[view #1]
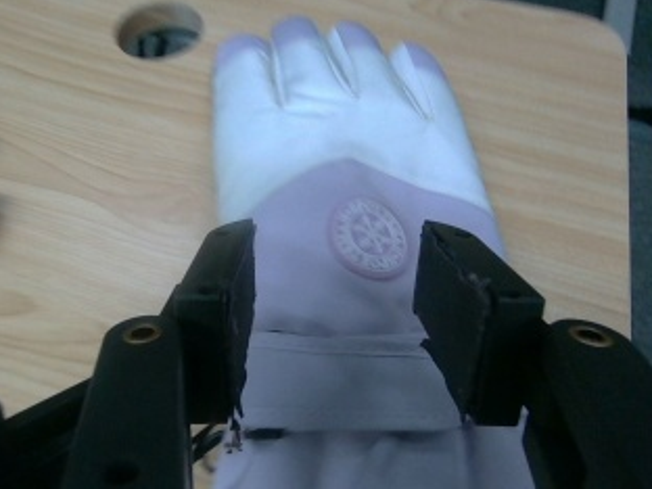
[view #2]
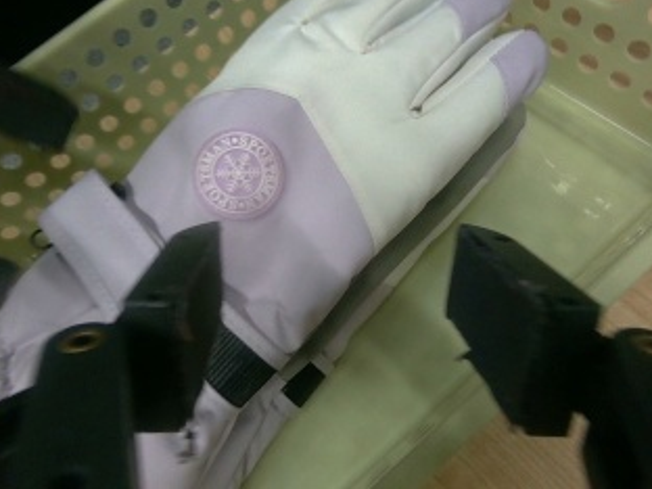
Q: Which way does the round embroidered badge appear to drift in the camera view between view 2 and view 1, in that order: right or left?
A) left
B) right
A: B)
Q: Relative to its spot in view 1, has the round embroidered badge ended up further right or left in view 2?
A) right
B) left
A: B)
